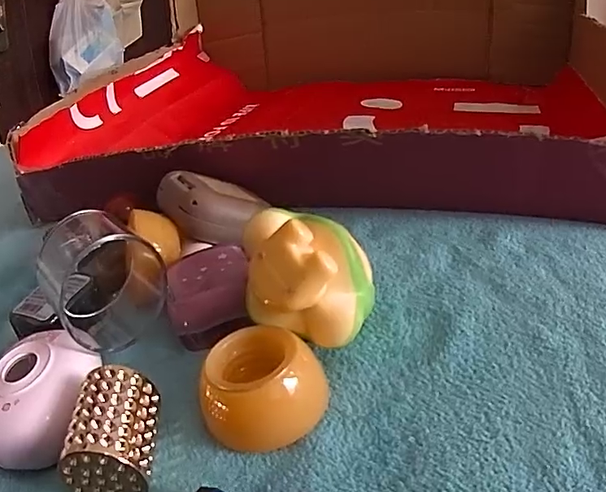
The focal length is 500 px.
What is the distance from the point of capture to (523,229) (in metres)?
0.198

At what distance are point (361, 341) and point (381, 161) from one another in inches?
3.41

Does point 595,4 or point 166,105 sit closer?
point 166,105

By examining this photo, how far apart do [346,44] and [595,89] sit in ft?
0.763

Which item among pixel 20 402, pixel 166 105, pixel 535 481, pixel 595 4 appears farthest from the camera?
pixel 595 4

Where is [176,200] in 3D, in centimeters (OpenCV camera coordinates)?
(-5.2, -2.0, 19.9)

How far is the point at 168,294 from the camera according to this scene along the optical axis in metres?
0.171

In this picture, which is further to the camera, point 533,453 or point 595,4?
point 595,4

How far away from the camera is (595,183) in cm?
18.2

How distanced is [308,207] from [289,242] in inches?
4.24

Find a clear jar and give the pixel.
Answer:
[102, 285]

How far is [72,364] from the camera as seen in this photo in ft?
0.457

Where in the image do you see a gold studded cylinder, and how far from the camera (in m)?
(109, 436), 0.113 m

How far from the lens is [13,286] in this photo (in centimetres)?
24.0

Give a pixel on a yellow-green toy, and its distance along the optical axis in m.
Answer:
[306, 278], 0.134 m

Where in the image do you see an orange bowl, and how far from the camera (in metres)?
(259, 389), 0.120 metres

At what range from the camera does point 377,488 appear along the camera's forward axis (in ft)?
0.356

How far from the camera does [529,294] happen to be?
0.526 feet

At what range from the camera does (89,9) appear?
1.004 metres

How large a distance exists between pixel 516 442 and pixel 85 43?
3.930 feet

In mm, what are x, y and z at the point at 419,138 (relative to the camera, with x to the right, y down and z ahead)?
(44, -44, 193)
